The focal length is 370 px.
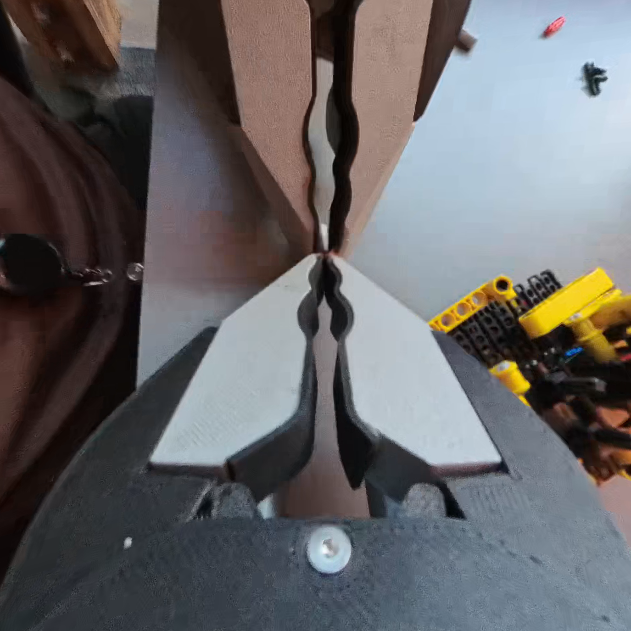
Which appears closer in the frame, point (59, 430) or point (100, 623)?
point (100, 623)

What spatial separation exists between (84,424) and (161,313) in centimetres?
10.5

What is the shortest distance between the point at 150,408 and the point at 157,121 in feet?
0.49

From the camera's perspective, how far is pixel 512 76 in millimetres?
196

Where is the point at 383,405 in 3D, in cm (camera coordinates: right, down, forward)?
(1.4, 1.8, 7.6)

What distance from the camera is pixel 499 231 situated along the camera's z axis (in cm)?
17.5

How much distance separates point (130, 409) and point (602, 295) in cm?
15.1

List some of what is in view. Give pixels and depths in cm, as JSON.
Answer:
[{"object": "black connector", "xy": [594, 78], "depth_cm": 19.6}]

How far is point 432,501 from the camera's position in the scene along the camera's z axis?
2.36 inches

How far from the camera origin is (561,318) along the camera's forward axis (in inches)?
4.93

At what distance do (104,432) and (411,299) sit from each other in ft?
0.42

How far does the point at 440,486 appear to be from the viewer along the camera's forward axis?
0.06 metres

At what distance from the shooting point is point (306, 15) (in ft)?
0.34

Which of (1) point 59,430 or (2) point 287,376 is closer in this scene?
(2) point 287,376

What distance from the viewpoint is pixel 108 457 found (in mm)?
68

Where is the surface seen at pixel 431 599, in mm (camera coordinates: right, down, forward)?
(14, 34, 47)

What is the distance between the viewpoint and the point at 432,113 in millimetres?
186
